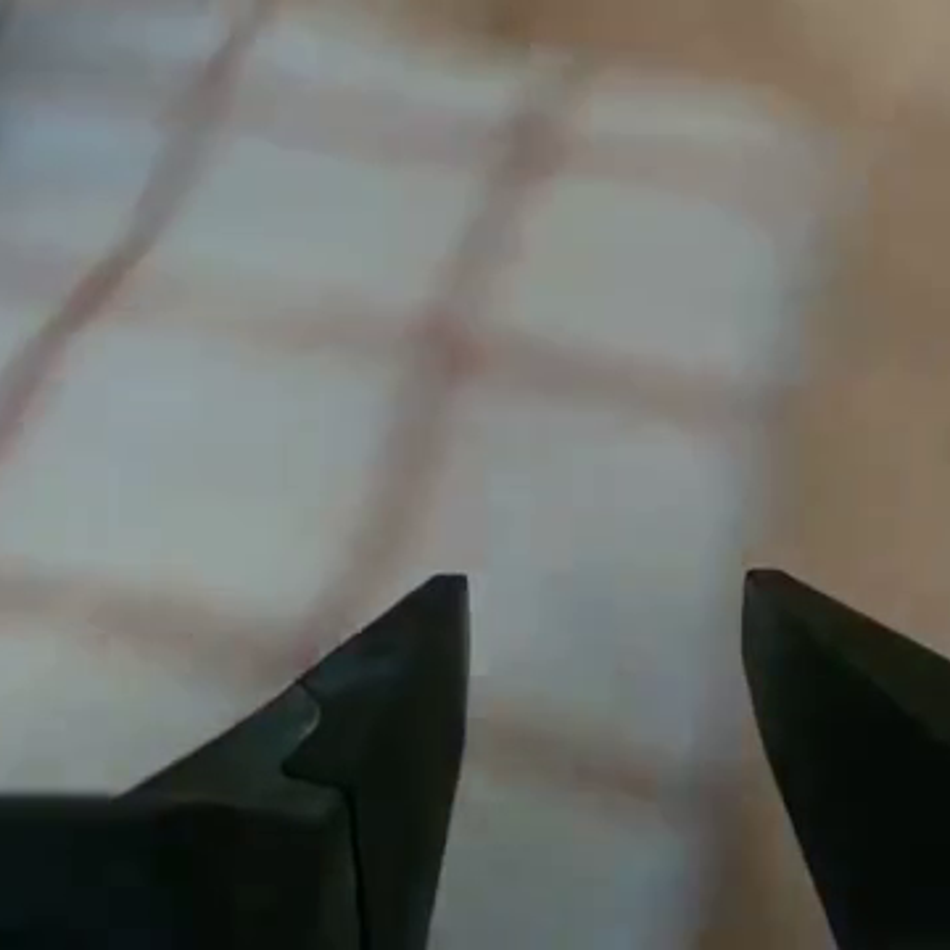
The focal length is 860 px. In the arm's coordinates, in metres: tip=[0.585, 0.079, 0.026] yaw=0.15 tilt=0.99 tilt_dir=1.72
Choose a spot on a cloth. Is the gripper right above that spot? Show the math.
Cloth: at (323, 333)
Where the gripper would land: (597, 696)
Error right in the image: about -0.051 m
Error up in the image: about 0.071 m
Image right, in the arm's axes = (cos(yaw), sin(yaw)) = (cos(0.15), sin(0.15)) = (0.989, 0.149)
Image up, in the arm's axes = (-sin(yaw), cos(yaw)) = (-0.149, 0.989)
Move = error right * image right + error up * image up = -0.051 * (0.989, 0.149) + 0.071 * (-0.149, 0.989) = (-0.061, 0.063) m
Target = tip + move = (0.585, 0.079) + (-0.061, 0.063) = (0.524, 0.142) m
Distance to move = sqrt((-0.061)^2 + 0.063^2) = 0.088 m
Lined up (within 0.02 m)? 0.088 >= 0.02, so no
